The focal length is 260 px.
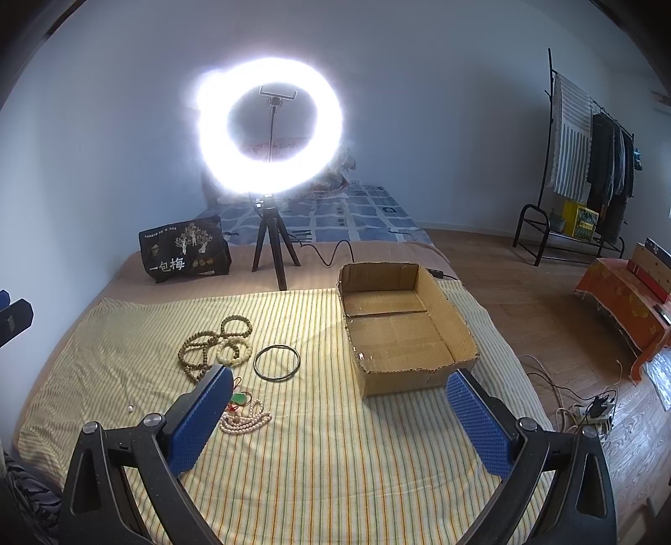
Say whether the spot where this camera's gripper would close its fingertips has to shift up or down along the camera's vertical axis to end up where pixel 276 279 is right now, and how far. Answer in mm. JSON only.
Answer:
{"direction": "up", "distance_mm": 64}

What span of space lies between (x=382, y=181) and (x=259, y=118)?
0.967 meters

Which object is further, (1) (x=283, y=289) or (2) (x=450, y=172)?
(2) (x=450, y=172)

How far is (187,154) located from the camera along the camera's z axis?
93.7 centimetres

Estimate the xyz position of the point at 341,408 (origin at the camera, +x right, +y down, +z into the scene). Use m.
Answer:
(0.005, 0.152, 0.312)

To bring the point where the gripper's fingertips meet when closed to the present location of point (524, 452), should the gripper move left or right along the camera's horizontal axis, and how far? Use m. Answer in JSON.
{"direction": "right", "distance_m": 0.051}

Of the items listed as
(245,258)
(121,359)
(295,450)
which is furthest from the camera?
(245,258)

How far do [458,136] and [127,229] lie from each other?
2.015 m

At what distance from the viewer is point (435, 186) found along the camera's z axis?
5.630 feet

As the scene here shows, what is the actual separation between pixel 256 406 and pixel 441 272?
0.503 meters

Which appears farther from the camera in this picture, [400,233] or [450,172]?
[450,172]

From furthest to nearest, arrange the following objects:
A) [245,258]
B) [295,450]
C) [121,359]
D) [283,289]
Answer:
[245,258]
[283,289]
[121,359]
[295,450]

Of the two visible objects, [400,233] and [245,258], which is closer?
[245,258]

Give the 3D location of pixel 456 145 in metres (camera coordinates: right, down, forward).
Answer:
(0.867, -1.066, 1.528)

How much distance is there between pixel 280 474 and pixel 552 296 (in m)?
1.606

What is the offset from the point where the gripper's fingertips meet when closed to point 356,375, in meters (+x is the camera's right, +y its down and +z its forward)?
(0.025, 0.082, 0.220)

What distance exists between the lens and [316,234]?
2.764 feet

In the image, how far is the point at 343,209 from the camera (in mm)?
1113

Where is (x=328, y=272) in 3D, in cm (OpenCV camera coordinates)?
(-2.1, -4.4, 60.9)

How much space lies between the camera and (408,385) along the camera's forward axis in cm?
30.6

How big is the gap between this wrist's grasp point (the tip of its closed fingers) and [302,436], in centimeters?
20.7

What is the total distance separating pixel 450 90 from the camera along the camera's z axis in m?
1.278

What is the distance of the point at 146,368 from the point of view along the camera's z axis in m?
0.334

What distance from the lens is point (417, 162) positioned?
5.323 feet

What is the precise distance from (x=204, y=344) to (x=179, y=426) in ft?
1.226

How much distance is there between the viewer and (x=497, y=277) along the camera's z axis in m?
1.285

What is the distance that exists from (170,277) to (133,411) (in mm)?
401
